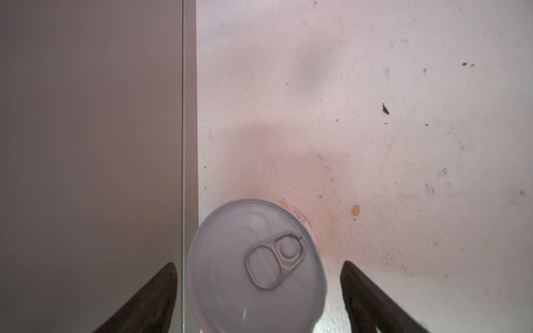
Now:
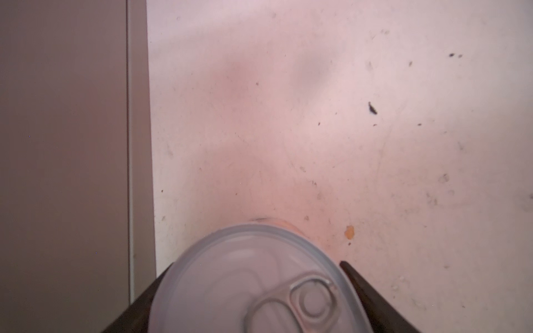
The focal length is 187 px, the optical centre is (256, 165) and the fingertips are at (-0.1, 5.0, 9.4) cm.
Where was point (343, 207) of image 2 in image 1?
[352, 189]
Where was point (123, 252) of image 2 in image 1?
[178, 209]
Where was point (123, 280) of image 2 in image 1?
[177, 228]
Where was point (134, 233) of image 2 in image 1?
[185, 196]
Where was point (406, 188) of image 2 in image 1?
[408, 177]
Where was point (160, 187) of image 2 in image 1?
[203, 164]
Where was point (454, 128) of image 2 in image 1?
[458, 129]
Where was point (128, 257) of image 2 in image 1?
[181, 213]
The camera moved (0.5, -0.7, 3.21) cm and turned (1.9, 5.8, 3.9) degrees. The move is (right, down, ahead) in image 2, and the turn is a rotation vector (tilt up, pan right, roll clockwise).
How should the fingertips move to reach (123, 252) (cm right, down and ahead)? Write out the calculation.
Match in image 1: (178, 209)
Lens distortion: small
Corrected for the turn = (178, 209) rotated by (-1.9, -5.8, -3.9) degrees = (158, 224)
Shift in x = 158 - 123 = 35 px
Pixels from centre = 158 - 256 = -98 px
Depth = (focal length * move right - pixels from centre * move ahead) / shift = (187 * 0.5 - (-98) * 3.21) / 35 = (93.5 - (-314.58)) / 35 = 408.08 / 35 = 11.7 cm
Right of the camera ~ -8.3 cm
Down from the camera ~ 5.1 cm
Offset = (right, down, depth) - fingertips = (-8.3, 5.1, 11.7) - (-0.1, 5.0, 9.4) = (-8.2, 0.1, 2.3) cm
Between the fingers? no
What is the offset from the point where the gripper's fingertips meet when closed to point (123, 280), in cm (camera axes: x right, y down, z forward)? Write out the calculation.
Match in image 1: (177, 228)
Lens distortion: small
Corrected for the turn = (177, 228) rotated by (-1.9, -5.8, -3.9) degrees = (158, 245)
Shift in x = 158 - 123 = 35 px
Pixels from centre = 158 - 256 = -98 px
Depth = (focal length * move right - pixels from centre * move ahead) / shift = (187 * 0.5 - (-98) * 3.21) / 35 = (93.5 - (-314.58)) / 35 = 408.08 / 35 = 11.7 cm
Right of the camera ~ -8.3 cm
Down from the camera ~ 6.7 cm
Offset = (right, down, depth) - fingertips = (-8.3, 6.7, 11.7) - (-0.1, 5.0, 9.4) = (-8.2, 1.7, 2.3) cm
Between the fingers? no
